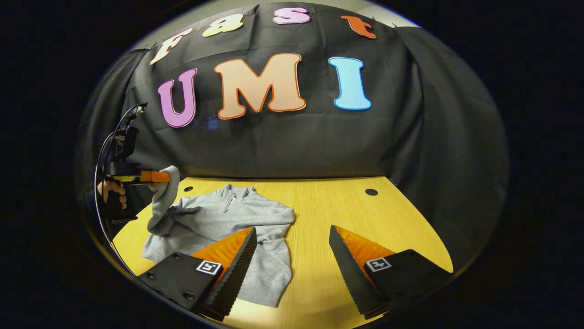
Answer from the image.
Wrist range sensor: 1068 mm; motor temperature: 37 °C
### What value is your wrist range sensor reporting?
My wrist range sensor is reporting 1068 mm.

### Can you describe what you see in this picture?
A grey zip-neck garment lies on a yellow wooden table in front of a black curtain with colourful letters, with a gripper's jaws in the foreground and another robotic gripper at the left.

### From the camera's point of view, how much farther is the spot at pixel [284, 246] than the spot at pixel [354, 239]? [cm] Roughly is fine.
20

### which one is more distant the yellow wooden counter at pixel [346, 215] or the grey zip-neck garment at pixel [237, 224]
yellow wooden counter

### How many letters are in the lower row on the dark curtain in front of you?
Three letters.

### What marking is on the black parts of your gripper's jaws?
Each has a small black-and-white square marker on it.

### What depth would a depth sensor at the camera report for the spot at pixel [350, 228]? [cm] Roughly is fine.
36

